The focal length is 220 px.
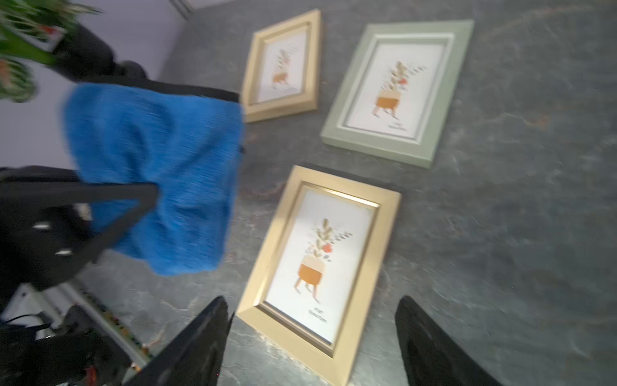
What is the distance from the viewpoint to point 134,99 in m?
0.147

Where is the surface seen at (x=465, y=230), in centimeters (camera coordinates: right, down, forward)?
(16.5, 3.9, 22.7)

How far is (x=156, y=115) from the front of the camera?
14.6 centimetres

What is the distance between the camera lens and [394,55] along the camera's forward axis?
325 mm

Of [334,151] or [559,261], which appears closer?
[559,261]

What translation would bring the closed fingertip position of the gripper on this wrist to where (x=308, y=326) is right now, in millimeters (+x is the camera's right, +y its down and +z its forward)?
(-4, 97, 158)

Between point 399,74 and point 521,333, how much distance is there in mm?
303

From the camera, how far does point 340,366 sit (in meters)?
0.220

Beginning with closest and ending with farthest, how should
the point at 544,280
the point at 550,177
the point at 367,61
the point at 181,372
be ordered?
1. the point at 181,372
2. the point at 544,280
3. the point at 550,177
4. the point at 367,61

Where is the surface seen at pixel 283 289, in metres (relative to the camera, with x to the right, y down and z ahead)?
(-0.031, 0.118, 0.276)

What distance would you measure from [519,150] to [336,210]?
208 millimetres

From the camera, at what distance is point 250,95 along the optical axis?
1.280ft

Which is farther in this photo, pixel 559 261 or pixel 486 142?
pixel 486 142

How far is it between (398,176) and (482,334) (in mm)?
163

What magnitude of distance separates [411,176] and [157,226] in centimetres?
26.4

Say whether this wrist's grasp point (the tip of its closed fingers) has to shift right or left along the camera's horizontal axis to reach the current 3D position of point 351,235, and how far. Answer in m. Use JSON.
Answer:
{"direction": "right", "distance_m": 0.048}

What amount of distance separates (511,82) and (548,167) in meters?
0.106

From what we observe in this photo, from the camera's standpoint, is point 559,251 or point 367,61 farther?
point 367,61

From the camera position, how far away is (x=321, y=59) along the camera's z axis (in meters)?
0.383

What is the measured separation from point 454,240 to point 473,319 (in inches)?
2.72

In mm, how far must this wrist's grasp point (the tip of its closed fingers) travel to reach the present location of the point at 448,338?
48

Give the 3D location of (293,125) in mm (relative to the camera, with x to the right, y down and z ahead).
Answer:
(-23, -99, 358)

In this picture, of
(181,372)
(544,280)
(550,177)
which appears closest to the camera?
(181,372)

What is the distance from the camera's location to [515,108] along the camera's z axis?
24.7 centimetres

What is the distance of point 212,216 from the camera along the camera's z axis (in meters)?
0.170

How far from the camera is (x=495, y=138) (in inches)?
9.61

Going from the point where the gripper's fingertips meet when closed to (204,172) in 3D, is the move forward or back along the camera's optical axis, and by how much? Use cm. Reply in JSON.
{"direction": "forward", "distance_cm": 6.3}
